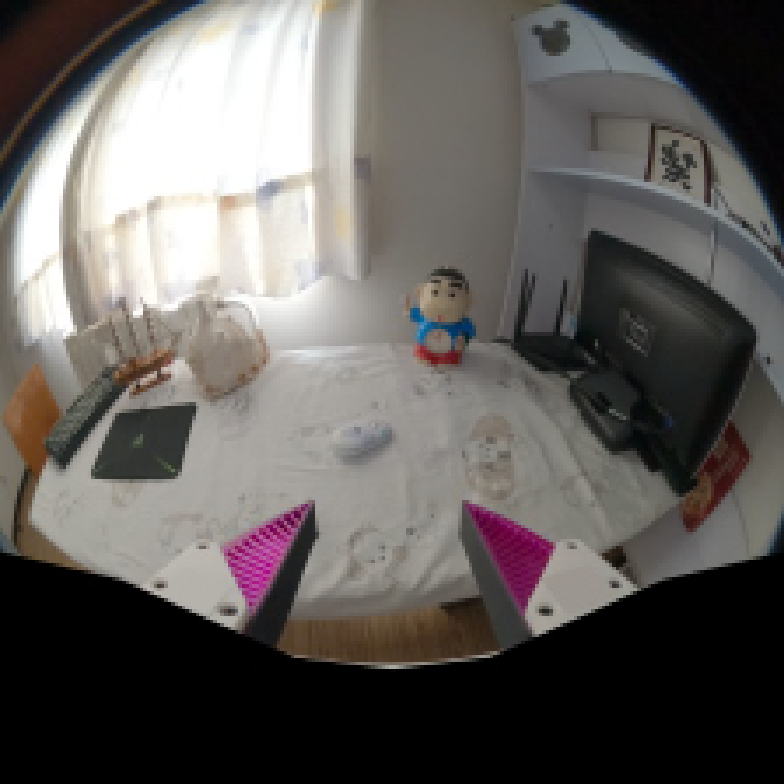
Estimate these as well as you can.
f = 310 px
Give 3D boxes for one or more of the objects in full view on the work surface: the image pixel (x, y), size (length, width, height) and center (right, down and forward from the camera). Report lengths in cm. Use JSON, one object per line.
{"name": "white computer mouse", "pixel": [355, 439], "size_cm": [10.0, 5.7, 2.2], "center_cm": [-4.8, 7.8, 50.6]}

